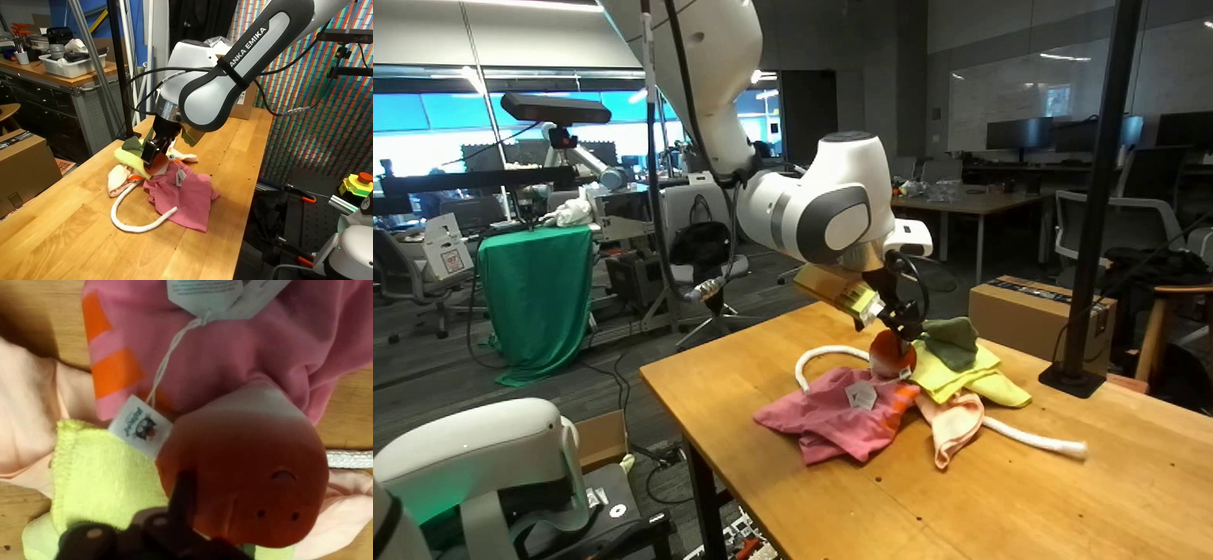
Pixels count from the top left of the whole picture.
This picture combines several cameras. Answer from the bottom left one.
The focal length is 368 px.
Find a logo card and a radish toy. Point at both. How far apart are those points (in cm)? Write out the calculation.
Logo card: at (141, 426), depth ≈ 15.8 cm
Radish toy: at (248, 456), depth ≈ 14.3 cm
Gap across the image ≈ 4.7 cm
Depth gap = 15.8 - 14.3 = 1.5 cm
Straight-line distance = √(gap across the image² + depth gap²) = √(4.7² + 1.5²) = 4.9 cm
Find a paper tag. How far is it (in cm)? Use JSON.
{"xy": [203, 288], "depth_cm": 16.1}
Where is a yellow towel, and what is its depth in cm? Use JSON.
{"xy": [103, 482], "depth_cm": 19.6}
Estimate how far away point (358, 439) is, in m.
0.28
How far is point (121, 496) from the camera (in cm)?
19.9
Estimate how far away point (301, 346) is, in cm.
17.4
